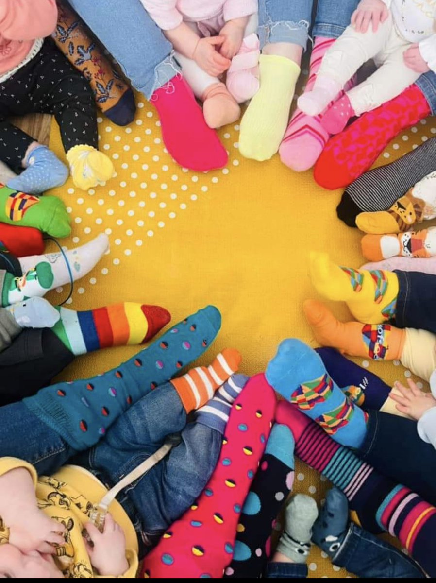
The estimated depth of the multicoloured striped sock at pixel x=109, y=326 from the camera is 5 feet.
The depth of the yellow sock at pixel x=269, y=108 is 5 feet.
